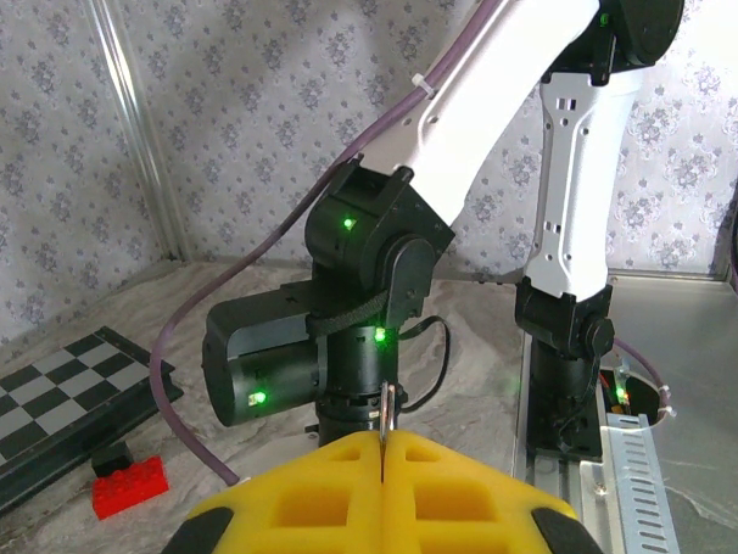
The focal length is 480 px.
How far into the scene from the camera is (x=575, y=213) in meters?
0.401

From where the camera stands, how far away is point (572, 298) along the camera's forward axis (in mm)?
429

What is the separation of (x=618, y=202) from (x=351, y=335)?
0.610m

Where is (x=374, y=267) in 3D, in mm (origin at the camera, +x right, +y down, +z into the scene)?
(3, -5, 271)

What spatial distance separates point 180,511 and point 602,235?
0.464 metres

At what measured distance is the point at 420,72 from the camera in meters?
0.734

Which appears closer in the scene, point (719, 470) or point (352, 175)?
point (352, 175)

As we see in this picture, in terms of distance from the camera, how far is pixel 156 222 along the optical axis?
99.3 cm

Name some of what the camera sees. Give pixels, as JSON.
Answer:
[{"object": "keyring", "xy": [389, 408]}]

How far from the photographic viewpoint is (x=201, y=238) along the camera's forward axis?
3.338 ft

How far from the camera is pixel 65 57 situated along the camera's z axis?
2.572 feet

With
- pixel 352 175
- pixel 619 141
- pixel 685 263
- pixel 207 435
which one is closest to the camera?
pixel 352 175

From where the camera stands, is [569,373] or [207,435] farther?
[207,435]

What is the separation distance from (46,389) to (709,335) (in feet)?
2.690

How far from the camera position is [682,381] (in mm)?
533

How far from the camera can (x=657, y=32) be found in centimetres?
33.2

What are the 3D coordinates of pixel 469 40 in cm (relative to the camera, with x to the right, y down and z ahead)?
(6.2, -14.5, 29.2)

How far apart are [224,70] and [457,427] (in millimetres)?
701
